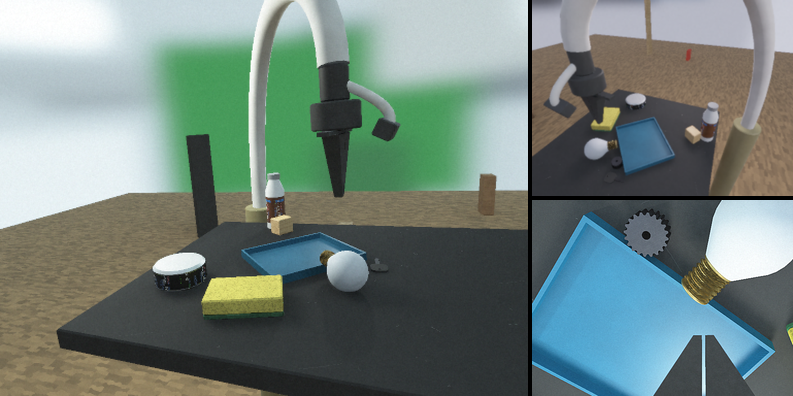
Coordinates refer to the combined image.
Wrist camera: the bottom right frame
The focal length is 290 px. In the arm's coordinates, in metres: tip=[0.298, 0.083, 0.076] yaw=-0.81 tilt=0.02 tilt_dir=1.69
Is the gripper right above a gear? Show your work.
Gear: pixel (643, 238)
Spot straight below the gripper: (705, 259)
Gap right in the image ~ -0.043 m
Gap up in the image ~ 0.010 m
Image right, in the arm's axes = (cos(yaw), sin(yaw)) = (cos(-0.81), sin(-0.81)) = (0.689, -0.724)
Image up, in the arm's axes = (-sin(yaw), cos(yaw)) = (0.724, 0.689)
Move = gap right * image right + gap up * image up = -0.043 * (0.689, -0.724) + 0.010 * (0.724, 0.689) = (-0.022, 0.038) m
Target = tip + move = (0.298, 0.083) + (-0.022, 0.038) = (0.276, 0.121) m
Distance to move = sqrt((-0.022)**2 + 0.038**2) = 0.044 m
Lined up (within 0.02 m)? 0.044 >= 0.02, so no
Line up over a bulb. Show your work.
Bulb: pixel (746, 243)
Spot straight below the gripper: (705, 259)
Gap right in the image ~ 0.024 m
Gap up in the image ~ 0.016 m
Image right, in the arm's axes = (cos(yaw), sin(yaw)) = (cos(-0.81), sin(-0.81)) = (0.689, -0.724)
Image up, in the arm's axes = (-sin(yaw), cos(yaw)) = (0.724, 0.689)
Move = gap right * image right + gap up * image up = 0.024 * (0.689, -0.724) + 0.016 * (0.724, 0.689) = (0.028, -0.006) m
Target = tip + move = (0.298, 0.083) + (0.028, -0.006) = (0.326, 0.077) m
Distance to move = sqrt(0.028**2 + (-0.006)**2) = 0.029 m
Lined up before moving (within 0.02 m)? 0.029 >= 0.02, so no
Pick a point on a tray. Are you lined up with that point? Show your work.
Tray: pixel (624, 320)
Spot straight below the gripper: (705, 259)
Gap right in the image ~ -0.070 m
Gap up in the image ~ -0.065 m
Image right, in the arm's axes = (cos(yaw), sin(yaw)) = (cos(-0.81), sin(-0.81)) = (0.689, -0.724)
Image up, in the arm's axes = (-sin(yaw), cos(yaw)) = (0.724, 0.689)
Move = gap right * image right + gap up * image up = -0.070 * (0.689, -0.724) + (-0.065) * (0.724, 0.689) = (-0.095, 0.006) m
Target = tip + move = (0.298, 0.083) + (-0.095, 0.006) = (0.203, 0.089) m
Distance to move = sqrt((-0.095)**2 + 0.006**2) = 0.095 m
Lined up (within 0.02 m)? 0.095 >= 0.02, so no
